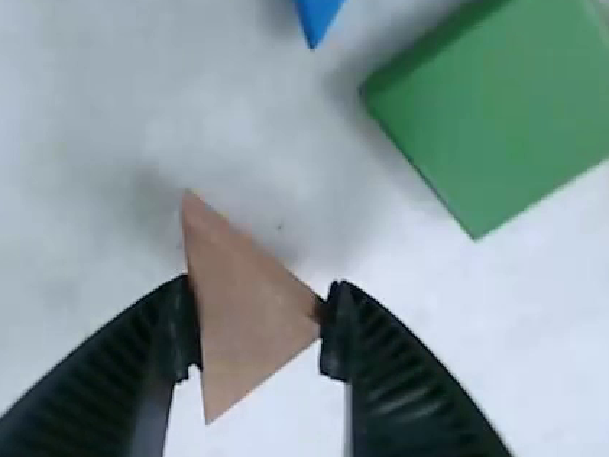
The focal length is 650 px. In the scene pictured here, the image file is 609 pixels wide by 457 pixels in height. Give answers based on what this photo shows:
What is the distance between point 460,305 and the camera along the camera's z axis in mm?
148

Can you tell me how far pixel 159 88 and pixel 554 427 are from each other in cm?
12.7

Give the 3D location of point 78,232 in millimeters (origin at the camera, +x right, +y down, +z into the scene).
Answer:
(-44, 1, 125)

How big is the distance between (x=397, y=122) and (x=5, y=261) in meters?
0.082

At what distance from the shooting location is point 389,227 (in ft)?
0.447

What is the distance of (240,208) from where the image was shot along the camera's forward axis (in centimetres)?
12.9

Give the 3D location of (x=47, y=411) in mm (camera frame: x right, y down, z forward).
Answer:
(-37, 26, 91)

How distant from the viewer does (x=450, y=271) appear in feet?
0.472

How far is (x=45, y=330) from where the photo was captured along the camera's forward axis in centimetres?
13.5

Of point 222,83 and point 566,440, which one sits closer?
point 222,83

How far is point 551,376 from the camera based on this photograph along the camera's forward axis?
0.159m

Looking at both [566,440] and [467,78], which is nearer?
[467,78]

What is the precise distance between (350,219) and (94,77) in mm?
57

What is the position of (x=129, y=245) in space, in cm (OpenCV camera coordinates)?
(-3.4, 0.3, 12.6)

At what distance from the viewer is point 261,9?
0.104 meters

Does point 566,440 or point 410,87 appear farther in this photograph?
point 566,440

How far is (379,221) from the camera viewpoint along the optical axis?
135mm

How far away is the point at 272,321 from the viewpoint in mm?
124

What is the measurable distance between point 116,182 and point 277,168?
31mm
